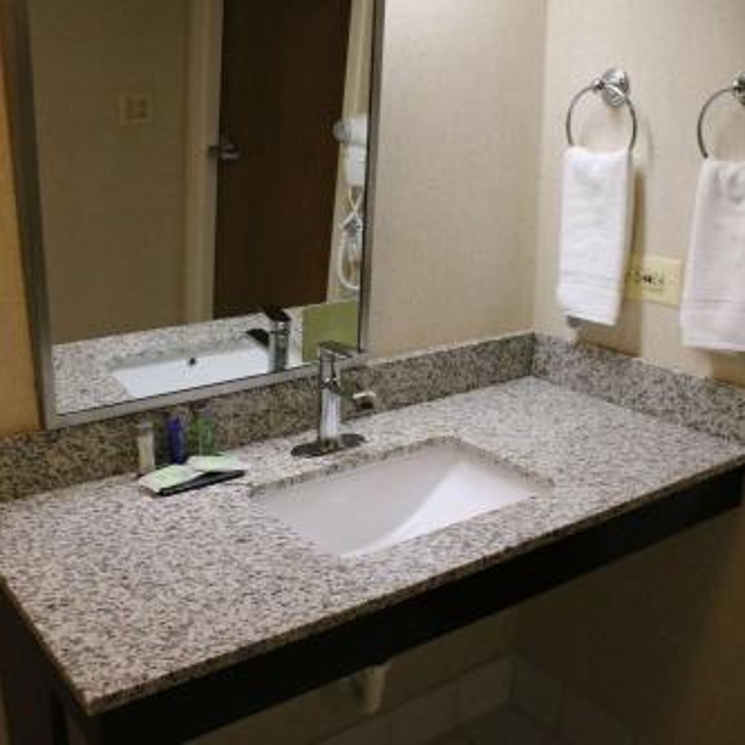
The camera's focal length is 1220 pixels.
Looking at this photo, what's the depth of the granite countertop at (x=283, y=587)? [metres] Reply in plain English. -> Around 1.79 m.
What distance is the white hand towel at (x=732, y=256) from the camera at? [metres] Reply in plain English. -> That's 2.18 m.
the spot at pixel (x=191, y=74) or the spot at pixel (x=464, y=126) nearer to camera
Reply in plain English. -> That would be the spot at pixel (x=191, y=74).
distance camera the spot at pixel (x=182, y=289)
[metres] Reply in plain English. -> Looks like 2.14 m.
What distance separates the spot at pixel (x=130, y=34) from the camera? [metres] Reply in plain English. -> Approximately 1.99 m.
